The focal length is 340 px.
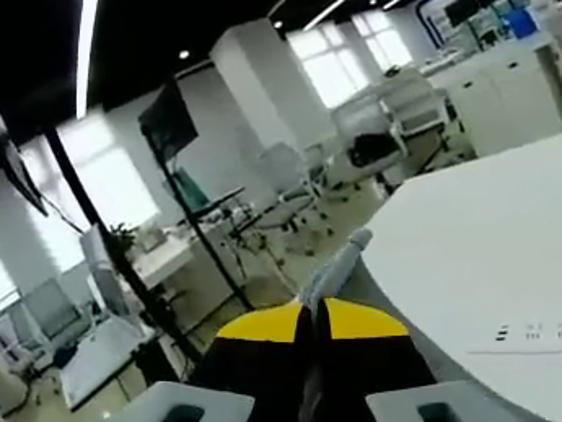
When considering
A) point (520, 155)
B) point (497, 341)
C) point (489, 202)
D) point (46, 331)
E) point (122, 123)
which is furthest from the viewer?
point (122, 123)

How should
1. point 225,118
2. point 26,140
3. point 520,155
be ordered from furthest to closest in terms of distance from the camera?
point 225,118 > point 26,140 > point 520,155

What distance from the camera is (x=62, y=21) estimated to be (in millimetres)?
2359

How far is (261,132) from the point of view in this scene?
4.67 metres

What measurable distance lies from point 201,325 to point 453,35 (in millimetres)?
5521

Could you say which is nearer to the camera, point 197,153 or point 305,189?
point 305,189

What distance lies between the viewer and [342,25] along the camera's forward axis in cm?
497.3

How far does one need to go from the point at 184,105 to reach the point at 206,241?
2.470 ft

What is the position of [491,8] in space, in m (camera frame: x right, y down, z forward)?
(3.312, -3.040, 3.986)

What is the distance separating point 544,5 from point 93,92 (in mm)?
5352

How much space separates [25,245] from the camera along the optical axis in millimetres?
3673

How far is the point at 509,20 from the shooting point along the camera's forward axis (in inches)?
88.69

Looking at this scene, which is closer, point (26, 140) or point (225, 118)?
point (26, 140)

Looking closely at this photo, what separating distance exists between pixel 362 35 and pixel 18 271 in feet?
20.59

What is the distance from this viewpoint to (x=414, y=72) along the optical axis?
2451 mm

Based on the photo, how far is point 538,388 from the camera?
24.7 centimetres

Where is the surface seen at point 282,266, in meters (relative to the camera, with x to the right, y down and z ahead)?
(0.012, 0.516, 3.188)

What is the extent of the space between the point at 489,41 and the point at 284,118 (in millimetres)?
3587

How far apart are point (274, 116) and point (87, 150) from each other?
8.880 feet

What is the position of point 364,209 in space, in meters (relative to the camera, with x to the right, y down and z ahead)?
(0.838, -0.006, 3.443)

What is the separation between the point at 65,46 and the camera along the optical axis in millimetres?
2740

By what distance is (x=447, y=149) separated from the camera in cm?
287.4

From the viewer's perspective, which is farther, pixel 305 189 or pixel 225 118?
pixel 225 118
